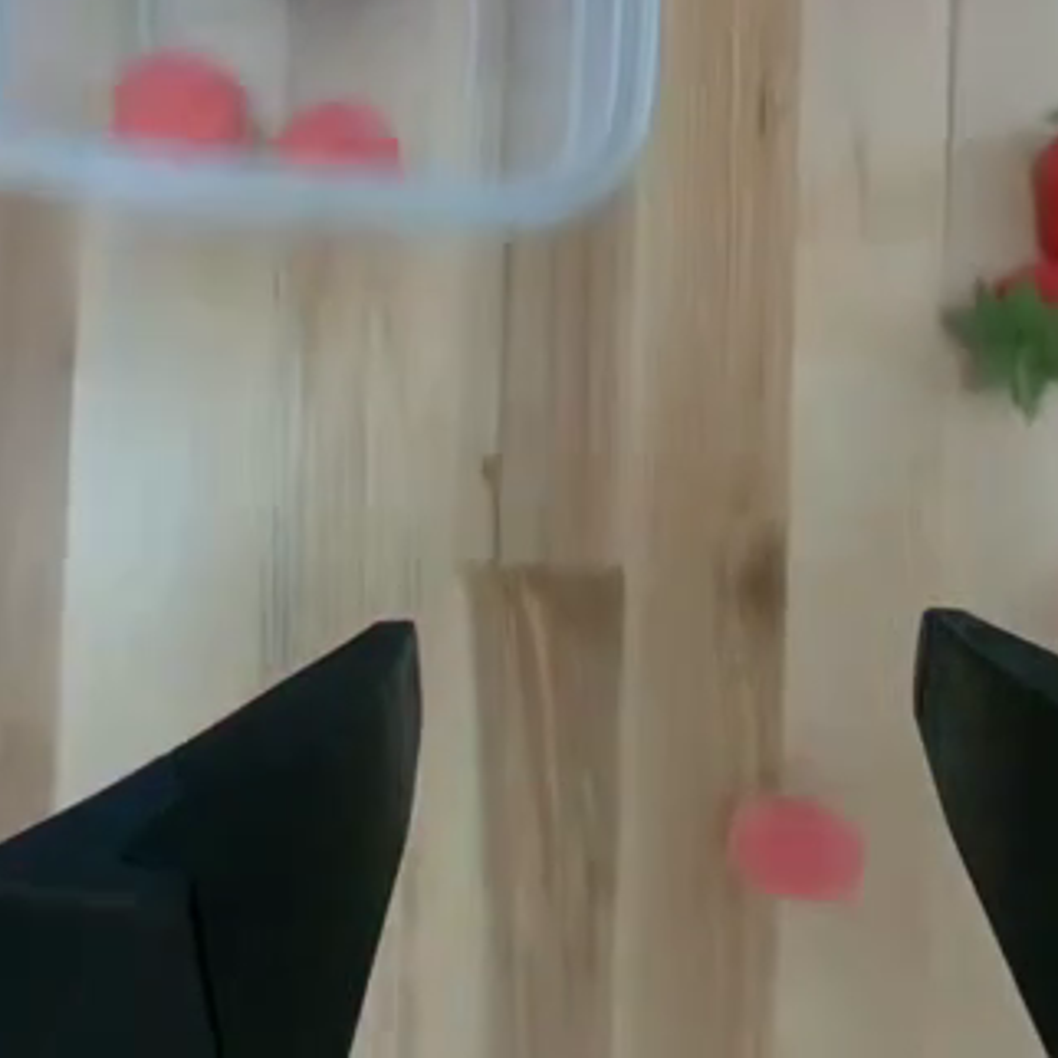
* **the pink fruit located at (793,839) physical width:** 3.2 cm.
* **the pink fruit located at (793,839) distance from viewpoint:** 25.8 cm.
